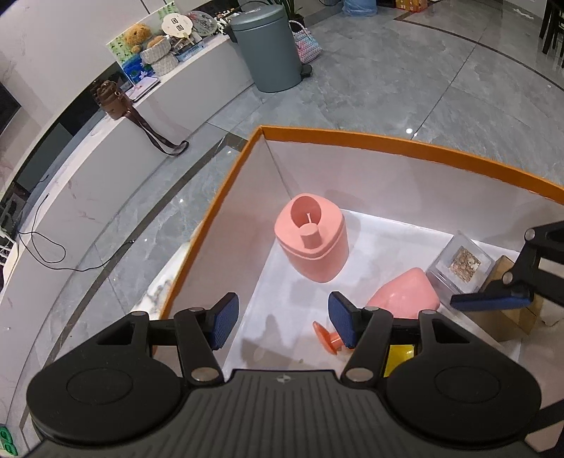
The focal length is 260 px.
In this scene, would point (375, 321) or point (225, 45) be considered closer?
point (375, 321)

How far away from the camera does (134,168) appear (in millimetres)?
1003

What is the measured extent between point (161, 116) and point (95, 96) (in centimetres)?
40.8

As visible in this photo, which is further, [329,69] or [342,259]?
[329,69]

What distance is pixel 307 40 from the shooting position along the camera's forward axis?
3.635ft

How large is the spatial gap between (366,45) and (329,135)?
1.484 meters

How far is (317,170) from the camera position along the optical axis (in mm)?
232

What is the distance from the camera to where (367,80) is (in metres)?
1.001

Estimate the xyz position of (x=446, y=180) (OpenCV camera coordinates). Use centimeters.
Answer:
(12.8, -4.2, 17.4)

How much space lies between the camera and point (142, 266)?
2.836ft

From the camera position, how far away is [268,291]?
0.253m

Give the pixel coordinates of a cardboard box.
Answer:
(511, 314)

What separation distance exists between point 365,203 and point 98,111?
134.8 centimetres

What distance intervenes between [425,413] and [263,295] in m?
0.218

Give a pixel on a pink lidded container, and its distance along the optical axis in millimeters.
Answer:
[312, 243], 185 millimeters

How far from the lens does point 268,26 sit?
0.812 m

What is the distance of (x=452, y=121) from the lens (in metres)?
0.779

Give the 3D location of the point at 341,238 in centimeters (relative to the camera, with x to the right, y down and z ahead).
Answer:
(4.5, 0.3, 19.8)

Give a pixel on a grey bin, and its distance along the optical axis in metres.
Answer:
[267, 48], 0.914 metres

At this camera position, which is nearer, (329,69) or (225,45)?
(225,45)

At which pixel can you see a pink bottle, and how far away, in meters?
[405, 294], 0.177 meters

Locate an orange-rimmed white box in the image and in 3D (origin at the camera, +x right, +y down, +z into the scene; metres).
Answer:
[387,141], at (0.075, -0.067, 0.170)
